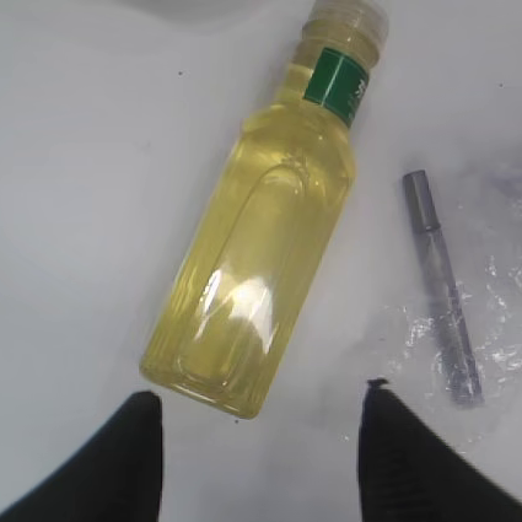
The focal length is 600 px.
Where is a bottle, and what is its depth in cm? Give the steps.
Position in the image: (222, 331)
Endpoints: (222, 174), (336, 222)
Apparent size = √((336 - 222)² + (222 - 174)²) = 124 px
Real size ≈ 5.7 cm
Depth = focal length × real size / apparent size = 600 × 5.7 / 124 = 27.6 cm
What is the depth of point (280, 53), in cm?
33.4
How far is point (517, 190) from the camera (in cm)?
34.1
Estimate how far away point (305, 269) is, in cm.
28.0
